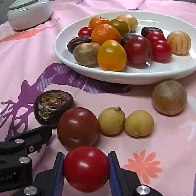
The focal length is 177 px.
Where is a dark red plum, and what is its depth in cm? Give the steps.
Pixel: (78, 127)
Edges: (57, 131), (98, 124)
Span in pixels = sqrt((98 - 57)^2 + (131 - 124)^2) = 42 px
True span: about 3.8 cm
Depth = focal length * true span / span in pixels = 177 * 3.8 / 42 = 16.0 cm
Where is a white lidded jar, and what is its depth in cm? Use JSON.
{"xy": [28, 11], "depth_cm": 41.3}
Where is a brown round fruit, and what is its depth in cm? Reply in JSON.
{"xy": [169, 97], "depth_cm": 16.7}
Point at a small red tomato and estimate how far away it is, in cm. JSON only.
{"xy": [86, 168], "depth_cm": 10.2}
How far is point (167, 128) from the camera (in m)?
0.168
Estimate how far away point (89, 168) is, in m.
0.102
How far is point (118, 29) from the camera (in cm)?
27.7
